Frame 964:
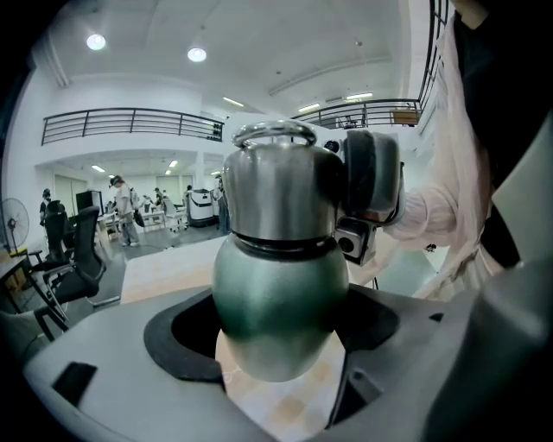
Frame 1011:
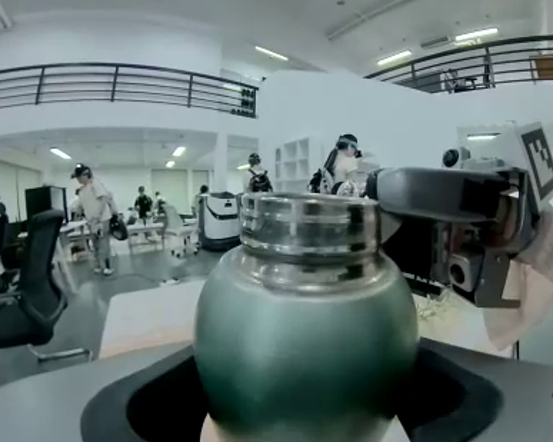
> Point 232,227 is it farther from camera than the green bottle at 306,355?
Yes.
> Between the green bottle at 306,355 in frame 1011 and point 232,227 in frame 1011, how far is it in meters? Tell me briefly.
~3.90 m
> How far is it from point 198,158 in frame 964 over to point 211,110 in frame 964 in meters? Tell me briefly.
Approximately 3.55 m.
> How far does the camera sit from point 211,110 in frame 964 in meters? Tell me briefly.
Estimated at 4.72 m.
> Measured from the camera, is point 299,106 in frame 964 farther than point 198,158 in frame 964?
Yes.
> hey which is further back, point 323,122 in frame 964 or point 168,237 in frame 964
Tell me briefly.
Point 323,122 in frame 964 is the farther one.
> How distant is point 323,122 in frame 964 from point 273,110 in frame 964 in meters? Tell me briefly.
Estimated: 3.49 m.
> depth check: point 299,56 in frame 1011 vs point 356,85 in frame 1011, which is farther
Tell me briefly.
Point 299,56 in frame 1011 is further.
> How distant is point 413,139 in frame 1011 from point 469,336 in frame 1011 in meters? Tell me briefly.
2.44 m
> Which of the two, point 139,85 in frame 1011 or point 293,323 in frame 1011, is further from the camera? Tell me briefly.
Point 139,85 in frame 1011 is the farther one.
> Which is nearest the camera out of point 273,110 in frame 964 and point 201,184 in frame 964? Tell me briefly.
point 201,184 in frame 964
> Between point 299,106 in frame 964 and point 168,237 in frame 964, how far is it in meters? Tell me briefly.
It's about 8.81 m.
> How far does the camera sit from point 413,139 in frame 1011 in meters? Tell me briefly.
Point 413,139 in frame 1011 sits about 2.08 m away.
